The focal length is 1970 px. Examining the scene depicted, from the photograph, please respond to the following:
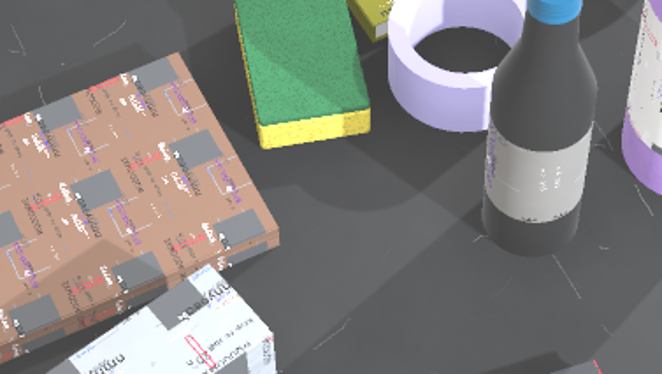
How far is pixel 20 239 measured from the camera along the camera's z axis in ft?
4.046

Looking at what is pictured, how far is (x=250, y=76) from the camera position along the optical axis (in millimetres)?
1288

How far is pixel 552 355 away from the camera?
47.43 inches

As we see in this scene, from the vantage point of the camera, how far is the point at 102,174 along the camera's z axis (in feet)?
4.132

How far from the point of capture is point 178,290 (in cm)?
115.4

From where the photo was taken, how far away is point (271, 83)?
4.211 ft

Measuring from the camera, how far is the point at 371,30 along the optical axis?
133.2 centimetres

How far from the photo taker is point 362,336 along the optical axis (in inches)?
47.81

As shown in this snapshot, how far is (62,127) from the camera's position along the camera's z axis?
1.281 metres
